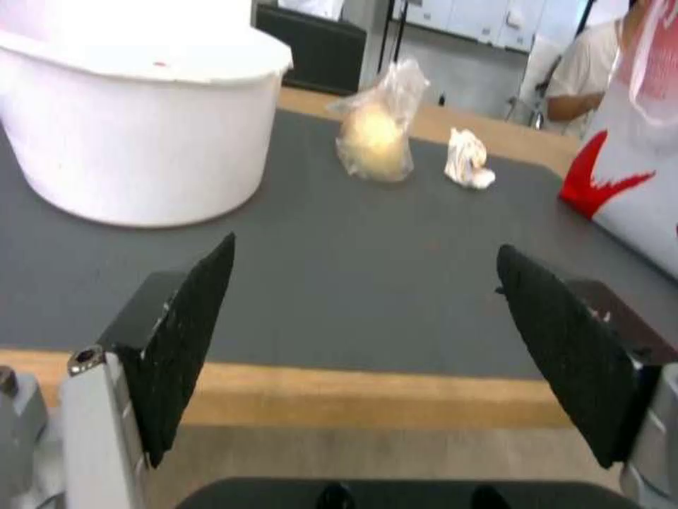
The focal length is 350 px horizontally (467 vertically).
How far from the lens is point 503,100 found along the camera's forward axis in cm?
346.8

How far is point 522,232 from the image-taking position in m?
0.385

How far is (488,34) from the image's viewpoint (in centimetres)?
300.1

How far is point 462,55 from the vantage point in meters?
3.230

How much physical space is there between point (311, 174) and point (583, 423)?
0.314 metres

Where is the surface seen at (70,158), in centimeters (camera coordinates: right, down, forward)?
(-16.3, -4.6, 20.9)

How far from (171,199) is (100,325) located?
7.9cm

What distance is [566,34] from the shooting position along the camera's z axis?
124.57 inches

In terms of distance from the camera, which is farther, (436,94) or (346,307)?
(436,94)

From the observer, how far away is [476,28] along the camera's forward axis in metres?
2.959

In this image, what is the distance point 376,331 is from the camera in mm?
227

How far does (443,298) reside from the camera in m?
0.267

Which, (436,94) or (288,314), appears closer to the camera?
(288,314)

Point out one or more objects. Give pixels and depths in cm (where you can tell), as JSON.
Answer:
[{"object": "dark grey mat", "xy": [340, 283], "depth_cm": 25.2}, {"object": "crumpled tissue", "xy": [465, 159], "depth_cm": 44.2}, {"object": "knotted clear bag", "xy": [378, 131]}, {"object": "white bowl", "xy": [141, 141], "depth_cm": 20.7}]

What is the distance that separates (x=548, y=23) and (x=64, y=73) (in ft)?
12.684

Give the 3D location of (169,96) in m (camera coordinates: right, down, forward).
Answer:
(-0.097, -0.070, 0.199)

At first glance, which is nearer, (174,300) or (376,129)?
(174,300)

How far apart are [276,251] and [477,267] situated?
180 mm
